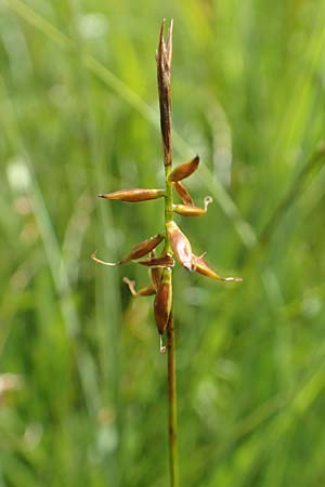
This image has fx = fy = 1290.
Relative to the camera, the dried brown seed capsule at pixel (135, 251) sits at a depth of 4in.
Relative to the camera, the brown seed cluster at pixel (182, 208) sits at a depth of 4in.
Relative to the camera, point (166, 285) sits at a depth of 4in.
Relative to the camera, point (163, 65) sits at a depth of 3in.
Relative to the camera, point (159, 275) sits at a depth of 4in.
